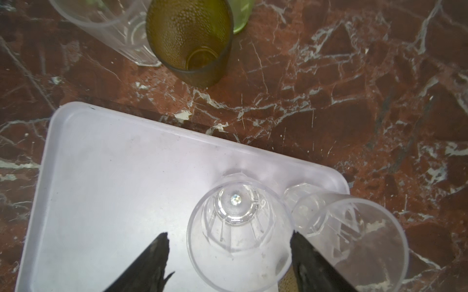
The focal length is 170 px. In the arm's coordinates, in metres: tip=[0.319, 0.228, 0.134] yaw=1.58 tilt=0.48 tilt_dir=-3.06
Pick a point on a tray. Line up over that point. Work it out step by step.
Tray: at (129, 170)
Going straight down, the gripper lands at: (229, 189)
Gap right in the image ~ -0.132 m
Gap up in the image ~ 0.023 m
Image right, in the arm's axes = (cos(yaw), sin(yaw)) = (cos(1.58), sin(1.58)) = (-0.009, 1.000)
Image up, in the arm's axes = (-sin(yaw), cos(yaw)) = (-1.000, -0.009)
Move = gap right * image right + gap up * image up = -0.132 * (-0.009, 1.000) + 0.023 * (-1.000, -0.009) = (-0.022, -0.132) m
New position = tip + move = (0.319, 0.228) + (-0.022, -0.132) = (0.297, 0.096) m
Distance to move = sqrt((-0.022)**2 + (-0.132)**2) = 0.134 m
Lined up to begin with (within 0.02 m)? 0.134 >= 0.02, so no
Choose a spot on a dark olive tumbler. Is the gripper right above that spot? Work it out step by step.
Dark olive tumbler: at (199, 45)
Going straight down, the gripper lands at: (229, 189)
Gap right in the image ~ -0.036 m
Gap up in the image ~ 0.169 m
Image right, in the arm's axes = (cos(yaw), sin(yaw)) = (cos(1.58), sin(1.58)) = (-0.009, 1.000)
Image up, in the arm's axes = (-sin(yaw), cos(yaw)) = (-1.000, -0.009)
Move = gap right * image right + gap up * image up = -0.036 * (-0.009, 1.000) + 0.169 * (-1.000, -0.009) = (-0.169, -0.038) m
New position = tip + move = (0.319, 0.228) + (-0.169, -0.038) = (0.150, 0.190) m
Distance to move = sqrt((-0.169)**2 + (-0.038)**2) = 0.173 m
Lined up (within 0.02 m)? 0.173 >= 0.02, so no
